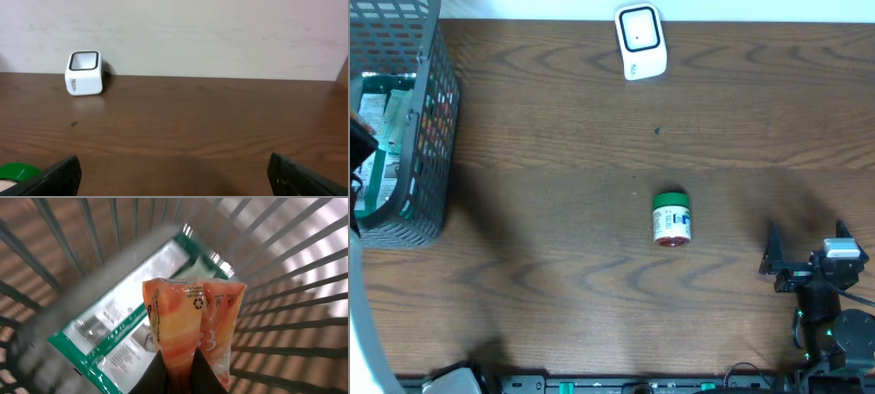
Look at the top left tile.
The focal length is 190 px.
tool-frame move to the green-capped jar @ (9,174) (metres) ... left: 0.181, down: 0.088, forward: 0.081
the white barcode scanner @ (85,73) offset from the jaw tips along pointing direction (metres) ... 0.382
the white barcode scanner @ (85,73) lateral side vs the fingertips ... left
